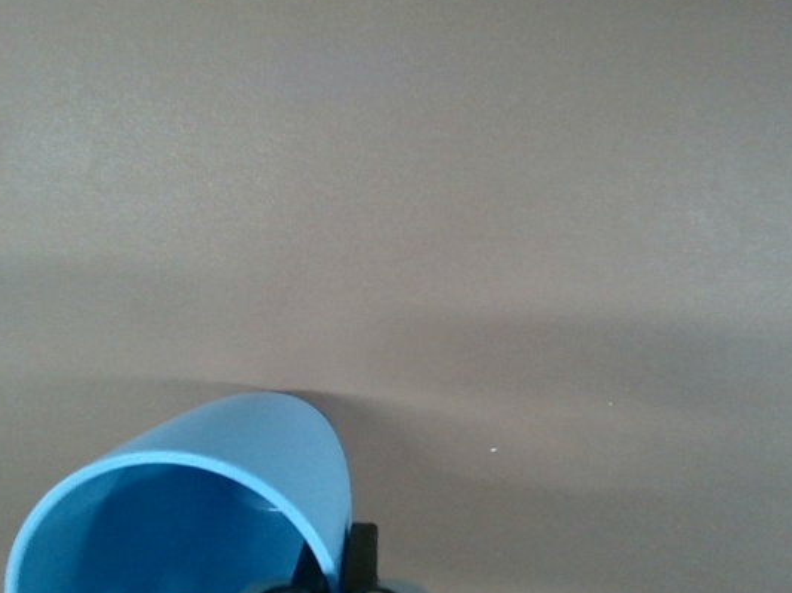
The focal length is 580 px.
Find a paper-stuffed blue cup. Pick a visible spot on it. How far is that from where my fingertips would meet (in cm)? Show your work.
Where the fingertips would meet: at (346, 559), depth ≈ 16.4 cm
Paper-stuffed blue cup: at (204, 510), depth ≈ 21.2 cm
Ahead = object depth - fingertip depth = 21.2 - 16.4 = 4.8 cm
Right of the fingertips ≈ -5.6 cm
Down from the fingertips ≈ -0.1 cm
Total distance = √(ahead² + right² + down²) = √(4.8² + (-5.6)² + (-0.1)²) = 7.4 cm
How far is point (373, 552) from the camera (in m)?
0.142
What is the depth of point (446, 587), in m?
0.242
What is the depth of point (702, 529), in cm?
23.4
